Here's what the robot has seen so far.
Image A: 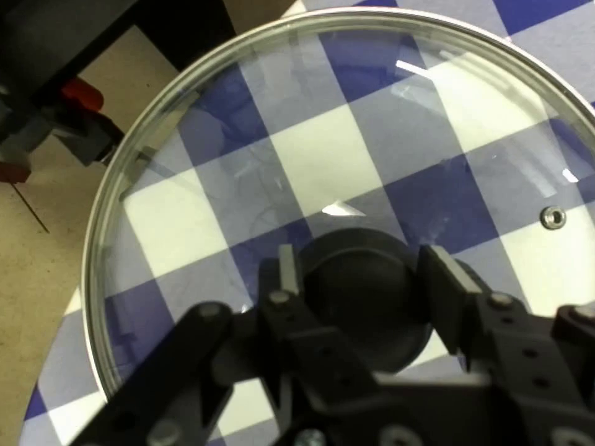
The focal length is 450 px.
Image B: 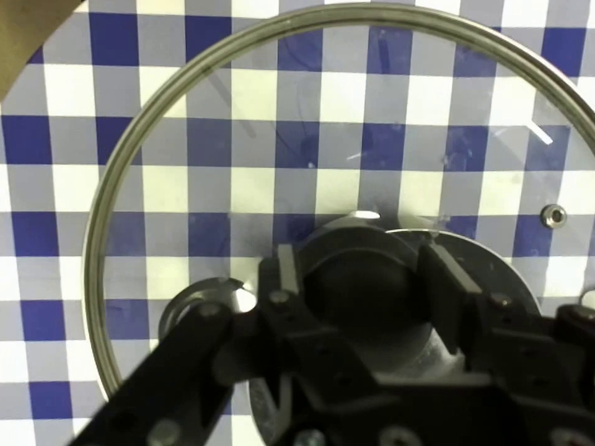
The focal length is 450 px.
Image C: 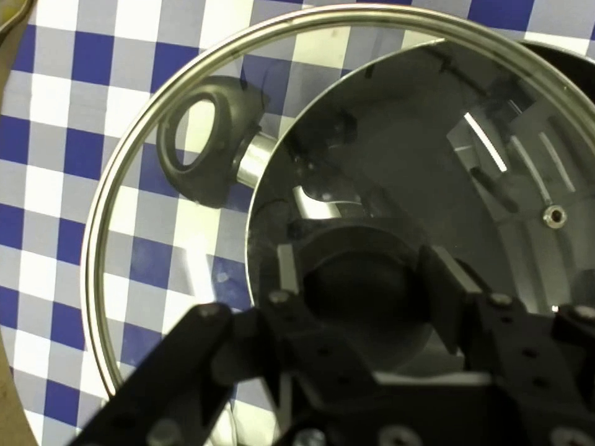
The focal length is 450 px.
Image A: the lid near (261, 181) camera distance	23.2 centimeters.
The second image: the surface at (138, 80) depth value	40.1 centimeters.
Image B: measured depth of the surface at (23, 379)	45.3 centimeters.
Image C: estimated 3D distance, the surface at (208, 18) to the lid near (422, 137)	25.5 centimeters.
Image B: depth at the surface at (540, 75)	19.9 centimeters.
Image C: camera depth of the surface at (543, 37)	33.3 centimeters.
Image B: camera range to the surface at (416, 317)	15.7 centimeters.
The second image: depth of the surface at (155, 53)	39.8 centimeters.
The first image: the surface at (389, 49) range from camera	22.1 centimeters.
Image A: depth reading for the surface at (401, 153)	22.5 centimeters.
